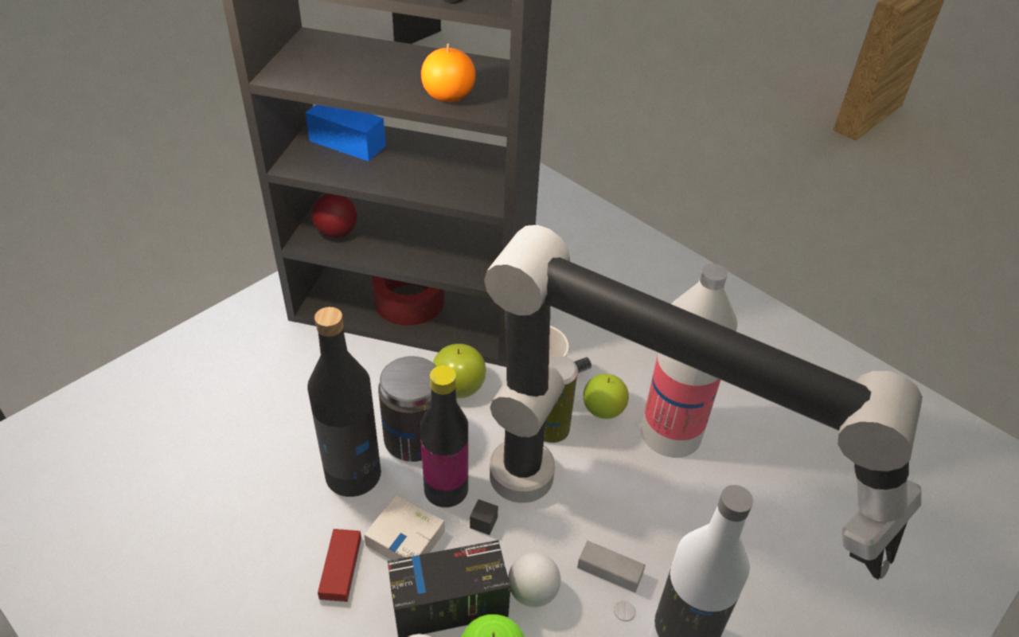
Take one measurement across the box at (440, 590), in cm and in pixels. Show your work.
Real size: about 13.3 cm
Edge pixels: (392, 600), (508, 578)
Size in pixels = sqrt((508 - 392)^2 + (600 - 578)^2) = 118 px
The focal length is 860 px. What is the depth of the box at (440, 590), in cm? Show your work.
Distance = focal length * real size / size in pixels = 860 * 13.3 / 118 = 96.9 cm
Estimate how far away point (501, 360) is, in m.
1.319
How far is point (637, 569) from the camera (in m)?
1.066
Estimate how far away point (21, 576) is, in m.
1.056
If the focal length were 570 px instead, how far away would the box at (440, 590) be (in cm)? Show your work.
Distance = focal length * real size / size in pixels = 570 * 13.3 / 118 = 64.2 cm
